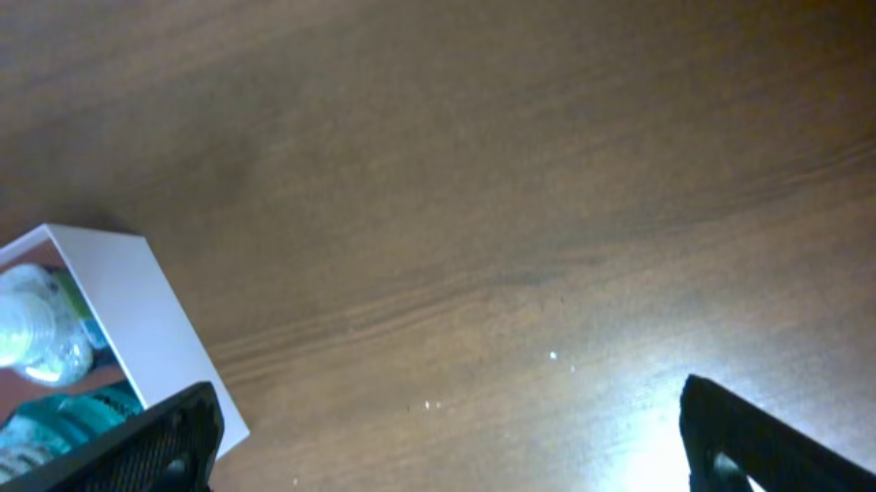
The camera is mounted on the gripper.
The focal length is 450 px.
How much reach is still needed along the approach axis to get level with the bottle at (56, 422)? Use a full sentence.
Depth-wise, along the approach, the bottle at (56, 422) lies in front of the fingers by 4.3 inches.

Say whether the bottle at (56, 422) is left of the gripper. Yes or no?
Yes.

